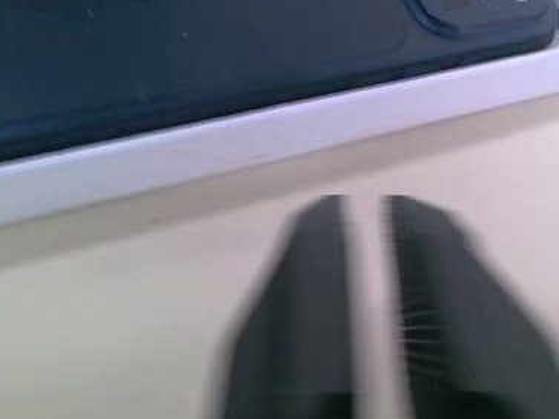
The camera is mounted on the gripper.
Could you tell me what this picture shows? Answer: Two blurry black gripper fingers point over a pale cream surface toward a whitish strip, with a dark navy, smooth-looking object beyond it.
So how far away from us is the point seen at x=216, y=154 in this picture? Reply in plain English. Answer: From the viewpoint of this photo, the point seen at x=216, y=154 is 13.5 cm away.
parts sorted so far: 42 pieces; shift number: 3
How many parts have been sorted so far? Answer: So far, 42 pieces have been sorted.
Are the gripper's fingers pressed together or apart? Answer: They are apart, with a narrow gap between them.
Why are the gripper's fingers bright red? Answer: They're black, not red.
